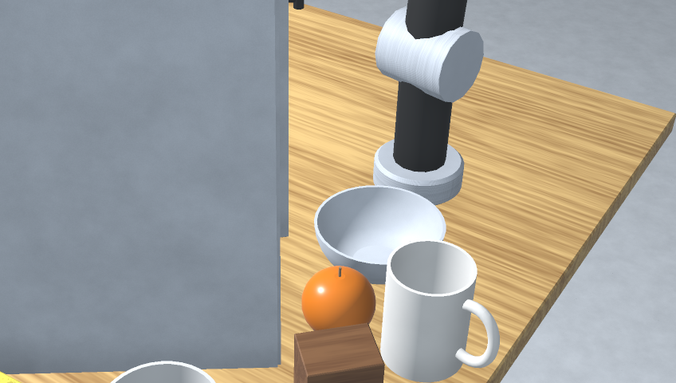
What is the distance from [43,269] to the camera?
0.747 meters

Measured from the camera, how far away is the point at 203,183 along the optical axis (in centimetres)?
70.9

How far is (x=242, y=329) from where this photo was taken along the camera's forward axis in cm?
79.9

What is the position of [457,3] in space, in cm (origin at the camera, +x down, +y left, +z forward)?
(-18.8, -12.0, 92.7)

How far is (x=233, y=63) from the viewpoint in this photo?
2.143 ft

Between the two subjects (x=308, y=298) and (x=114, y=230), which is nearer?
(x=114, y=230)

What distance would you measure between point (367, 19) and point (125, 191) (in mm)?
2932

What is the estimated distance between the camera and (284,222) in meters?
0.968

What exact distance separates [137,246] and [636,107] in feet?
2.516

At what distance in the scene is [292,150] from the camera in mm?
1125

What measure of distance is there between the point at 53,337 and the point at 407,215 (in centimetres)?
37.9

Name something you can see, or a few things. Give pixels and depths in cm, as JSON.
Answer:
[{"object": "mug", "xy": [432, 320], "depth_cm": 77.5}]

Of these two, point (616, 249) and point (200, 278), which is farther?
point (616, 249)

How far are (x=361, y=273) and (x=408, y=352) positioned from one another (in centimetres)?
10.8

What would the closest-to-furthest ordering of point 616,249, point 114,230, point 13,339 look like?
point 114,230, point 13,339, point 616,249

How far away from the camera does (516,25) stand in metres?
3.553

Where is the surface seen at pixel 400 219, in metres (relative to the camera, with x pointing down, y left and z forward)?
(0.029, -0.066, 0.976)

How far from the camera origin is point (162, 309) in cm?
78.0
